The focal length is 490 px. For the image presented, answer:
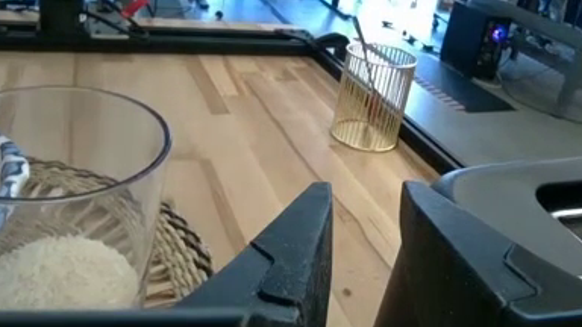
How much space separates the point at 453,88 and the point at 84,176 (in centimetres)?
320.2

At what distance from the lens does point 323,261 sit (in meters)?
0.08

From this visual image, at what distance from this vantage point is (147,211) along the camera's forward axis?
0.19 m

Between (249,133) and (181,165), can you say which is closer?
(181,165)

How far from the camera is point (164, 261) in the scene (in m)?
0.35

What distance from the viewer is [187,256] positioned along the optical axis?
35.2 cm

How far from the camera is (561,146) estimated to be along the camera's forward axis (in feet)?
8.50

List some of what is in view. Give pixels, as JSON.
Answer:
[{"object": "glass", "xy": [44, 203]}]

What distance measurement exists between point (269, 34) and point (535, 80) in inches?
129.52

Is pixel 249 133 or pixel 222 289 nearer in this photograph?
pixel 222 289

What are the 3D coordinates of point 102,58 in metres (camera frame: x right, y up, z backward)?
(-0.249, 0.141, -0.667)

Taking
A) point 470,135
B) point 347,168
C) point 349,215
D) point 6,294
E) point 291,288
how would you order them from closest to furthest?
point 291,288 < point 6,294 < point 349,215 < point 347,168 < point 470,135

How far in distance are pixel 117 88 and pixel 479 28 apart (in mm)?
3211

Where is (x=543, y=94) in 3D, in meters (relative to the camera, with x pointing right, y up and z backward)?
(1.753, 0.477, -3.269)

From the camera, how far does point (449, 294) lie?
82mm

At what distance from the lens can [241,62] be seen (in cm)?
72.2

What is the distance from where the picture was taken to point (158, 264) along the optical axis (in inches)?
13.55

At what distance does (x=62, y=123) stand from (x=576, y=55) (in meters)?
3.39
